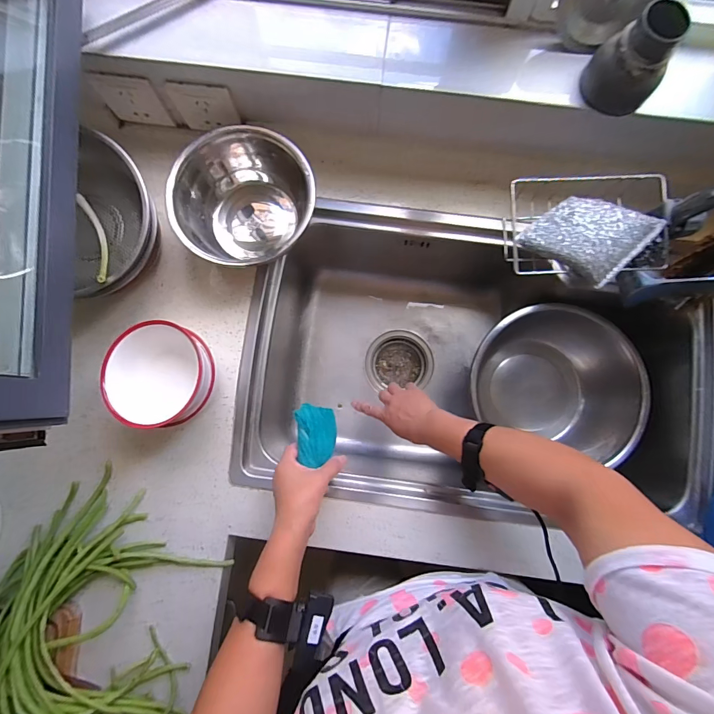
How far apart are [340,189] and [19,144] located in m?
0.384

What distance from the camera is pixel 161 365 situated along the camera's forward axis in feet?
1.746

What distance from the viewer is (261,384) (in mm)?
581

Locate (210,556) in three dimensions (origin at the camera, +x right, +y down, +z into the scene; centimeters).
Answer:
(-20.8, 28.5, 54.0)

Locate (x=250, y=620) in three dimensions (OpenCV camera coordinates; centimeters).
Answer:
(-10.4, 25.7, 37.0)

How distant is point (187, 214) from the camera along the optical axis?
53.1 cm

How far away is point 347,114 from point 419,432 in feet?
1.518

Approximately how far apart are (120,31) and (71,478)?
602 mm

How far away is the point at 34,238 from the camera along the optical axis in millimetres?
376

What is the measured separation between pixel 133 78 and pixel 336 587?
2.730ft

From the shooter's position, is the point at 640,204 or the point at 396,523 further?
the point at 396,523

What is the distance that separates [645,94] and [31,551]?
96.7 centimetres

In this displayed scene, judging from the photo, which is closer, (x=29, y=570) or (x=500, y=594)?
(x=500, y=594)

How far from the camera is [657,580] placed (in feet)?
0.803

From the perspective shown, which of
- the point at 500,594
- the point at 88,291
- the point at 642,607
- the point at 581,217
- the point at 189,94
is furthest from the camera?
the point at 189,94

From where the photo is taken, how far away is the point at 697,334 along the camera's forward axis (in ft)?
1.923

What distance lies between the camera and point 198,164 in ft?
1.665

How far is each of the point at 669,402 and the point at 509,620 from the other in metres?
0.519

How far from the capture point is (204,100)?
20.66 inches

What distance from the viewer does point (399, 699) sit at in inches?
10.94

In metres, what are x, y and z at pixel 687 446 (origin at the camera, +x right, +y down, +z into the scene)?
(0.504, 0.137, 0.579)

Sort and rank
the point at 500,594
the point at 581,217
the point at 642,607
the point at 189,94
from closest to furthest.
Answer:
the point at 642,607 < the point at 500,594 < the point at 581,217 < the point at 189,94
